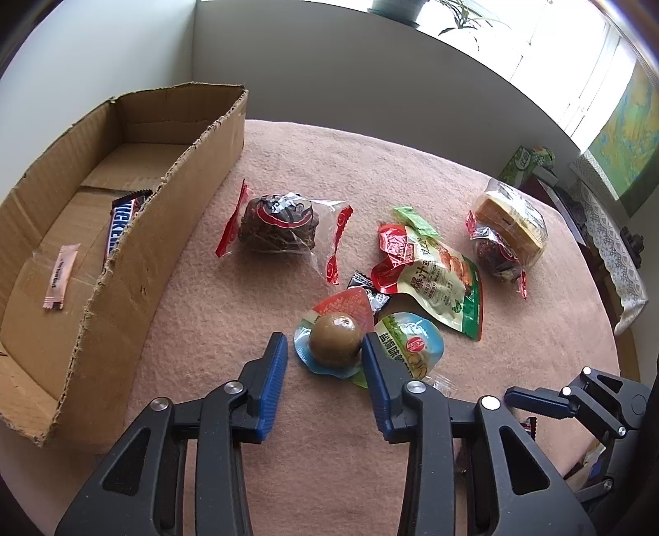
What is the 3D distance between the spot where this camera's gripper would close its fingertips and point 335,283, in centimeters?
3.3

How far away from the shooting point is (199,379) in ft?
0.340

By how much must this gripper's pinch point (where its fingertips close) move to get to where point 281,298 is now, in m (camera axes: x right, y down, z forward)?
(-0.023, -0.021, 0.008)

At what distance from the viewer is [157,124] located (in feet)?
0.575

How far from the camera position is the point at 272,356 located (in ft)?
0.316

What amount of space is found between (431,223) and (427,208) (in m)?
0.020

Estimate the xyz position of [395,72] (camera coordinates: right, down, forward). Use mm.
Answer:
(185, -529, 494)

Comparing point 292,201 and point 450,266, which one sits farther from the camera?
point 450,266

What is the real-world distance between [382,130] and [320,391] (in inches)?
29.31

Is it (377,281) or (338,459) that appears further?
(377,281)

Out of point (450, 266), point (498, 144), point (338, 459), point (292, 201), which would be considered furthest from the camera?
point (498, 144)

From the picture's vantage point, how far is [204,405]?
66 millimetres

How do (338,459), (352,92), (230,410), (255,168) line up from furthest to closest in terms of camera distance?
(352,92) > (255,168) > (338,459) > (230,410)

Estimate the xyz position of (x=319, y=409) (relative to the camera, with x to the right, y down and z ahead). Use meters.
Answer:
(-0.002, 0.065, 0.109)

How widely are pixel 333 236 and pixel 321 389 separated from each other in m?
0.086

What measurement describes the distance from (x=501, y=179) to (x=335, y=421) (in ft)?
3.431

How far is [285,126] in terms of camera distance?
241mm

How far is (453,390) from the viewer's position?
12.5 centimetres

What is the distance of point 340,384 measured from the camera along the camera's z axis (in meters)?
0.118

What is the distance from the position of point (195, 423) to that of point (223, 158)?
0.523ft

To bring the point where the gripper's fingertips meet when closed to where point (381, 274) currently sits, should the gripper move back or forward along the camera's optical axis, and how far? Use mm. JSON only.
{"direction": "forward", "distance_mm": 24}

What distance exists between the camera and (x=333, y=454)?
9.8 centimetres

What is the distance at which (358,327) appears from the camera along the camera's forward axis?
0.396ft

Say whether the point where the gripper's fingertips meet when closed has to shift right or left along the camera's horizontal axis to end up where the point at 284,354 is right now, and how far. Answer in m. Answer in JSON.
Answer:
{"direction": "left", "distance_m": 0.018}

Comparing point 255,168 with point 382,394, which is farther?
point 255,168

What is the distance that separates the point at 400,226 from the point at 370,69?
1.900 feet

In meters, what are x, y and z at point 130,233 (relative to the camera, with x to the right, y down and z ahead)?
(-0.070, -0.014, 0.071)
